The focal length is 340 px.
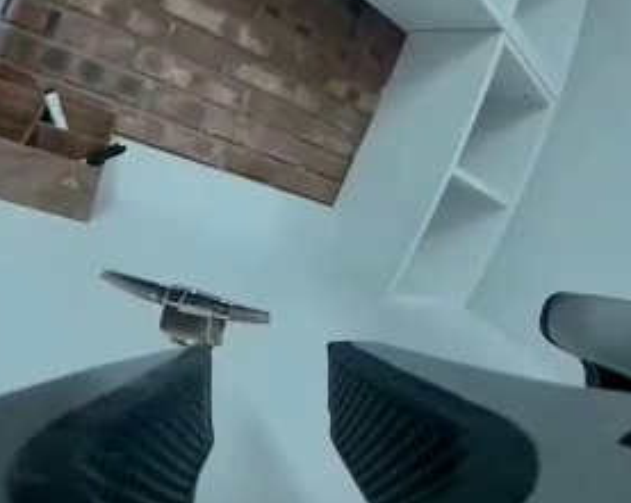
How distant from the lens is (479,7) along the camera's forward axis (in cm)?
43.9

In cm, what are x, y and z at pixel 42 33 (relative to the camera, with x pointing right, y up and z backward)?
(-44.1, 33.8, -37.7)

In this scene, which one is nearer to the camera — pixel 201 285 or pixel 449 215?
pixel 201 285

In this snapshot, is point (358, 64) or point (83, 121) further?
point (358, 64)

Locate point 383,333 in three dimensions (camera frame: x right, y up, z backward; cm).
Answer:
(9.5, -11.5, -48.8)

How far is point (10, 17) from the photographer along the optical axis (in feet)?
1.104

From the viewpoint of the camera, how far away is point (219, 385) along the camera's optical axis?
0.263m

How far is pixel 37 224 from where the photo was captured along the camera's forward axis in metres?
0.302

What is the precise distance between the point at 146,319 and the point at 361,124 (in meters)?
0.669

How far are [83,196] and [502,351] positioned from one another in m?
0.726

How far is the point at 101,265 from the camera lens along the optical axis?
1.025 ft

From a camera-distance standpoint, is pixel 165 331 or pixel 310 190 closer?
pixel 165 331

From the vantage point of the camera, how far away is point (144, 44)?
472 millimetres

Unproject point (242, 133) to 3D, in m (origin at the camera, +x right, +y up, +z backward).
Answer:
(-0.145, 0.236, -0.647)

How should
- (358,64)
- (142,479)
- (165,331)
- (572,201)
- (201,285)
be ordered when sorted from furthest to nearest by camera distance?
(572,201)
(358,64)
(201,285)
(165,331)
(142,479)

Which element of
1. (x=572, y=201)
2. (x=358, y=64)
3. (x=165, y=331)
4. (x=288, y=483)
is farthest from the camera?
(x=572, y=201)

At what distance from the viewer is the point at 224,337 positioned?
1.045 ft

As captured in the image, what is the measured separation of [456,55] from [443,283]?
0.504 m

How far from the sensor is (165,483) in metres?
0.079

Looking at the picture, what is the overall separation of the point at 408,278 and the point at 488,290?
201 mm

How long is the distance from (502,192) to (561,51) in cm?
36.0

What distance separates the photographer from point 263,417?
0.256 metres

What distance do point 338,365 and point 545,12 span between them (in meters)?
0.975
